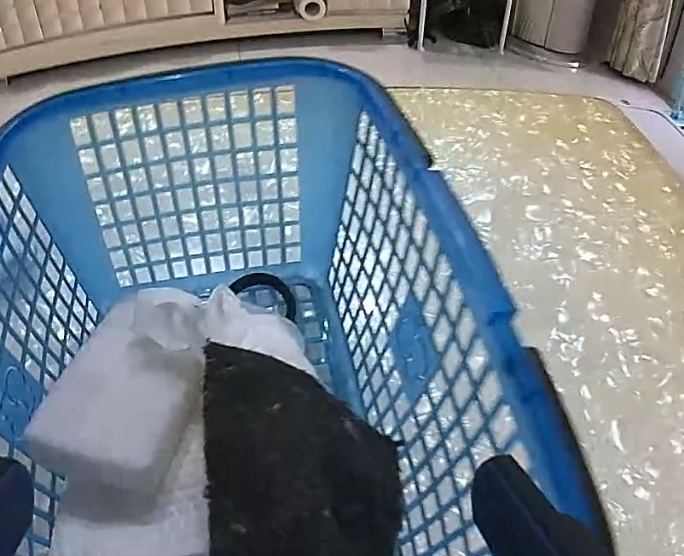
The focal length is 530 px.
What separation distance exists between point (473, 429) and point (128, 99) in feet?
0.661

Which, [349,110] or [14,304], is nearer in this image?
[14,304]

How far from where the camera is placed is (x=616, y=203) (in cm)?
39.4

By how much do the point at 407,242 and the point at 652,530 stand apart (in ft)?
0.685

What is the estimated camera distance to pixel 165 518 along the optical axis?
0.152 metres

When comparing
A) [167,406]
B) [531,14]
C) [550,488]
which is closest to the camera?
[550,488]

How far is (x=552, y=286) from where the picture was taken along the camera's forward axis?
1.075 feet

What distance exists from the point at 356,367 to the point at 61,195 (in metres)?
0.171

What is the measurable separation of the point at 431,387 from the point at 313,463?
0.165ft

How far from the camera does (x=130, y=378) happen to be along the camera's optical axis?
182 mm

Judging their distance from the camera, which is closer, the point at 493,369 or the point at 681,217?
the point at 493,369

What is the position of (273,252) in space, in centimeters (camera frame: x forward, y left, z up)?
(30.2, 4.0, 1.5)

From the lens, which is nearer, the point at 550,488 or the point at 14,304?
the point at 550,488

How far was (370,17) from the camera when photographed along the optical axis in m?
1.507

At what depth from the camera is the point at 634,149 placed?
45.6 centimetres

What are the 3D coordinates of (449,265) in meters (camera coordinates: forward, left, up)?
(0.156, -0.033, 0.004)

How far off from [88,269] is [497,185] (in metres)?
0.300

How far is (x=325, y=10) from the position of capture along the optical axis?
57.64 inches

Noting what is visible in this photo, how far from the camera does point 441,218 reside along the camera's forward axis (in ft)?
0.538

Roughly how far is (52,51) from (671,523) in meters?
1.720

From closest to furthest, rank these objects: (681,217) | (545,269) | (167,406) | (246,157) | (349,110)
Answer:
1. (167,406)
2. (349,110)
3. (246,157)
4. (545,269)
5. (681,217)

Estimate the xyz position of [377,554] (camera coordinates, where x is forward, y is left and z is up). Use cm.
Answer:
(16.8, -1.6, -9.8)

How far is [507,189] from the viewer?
0.390 metres
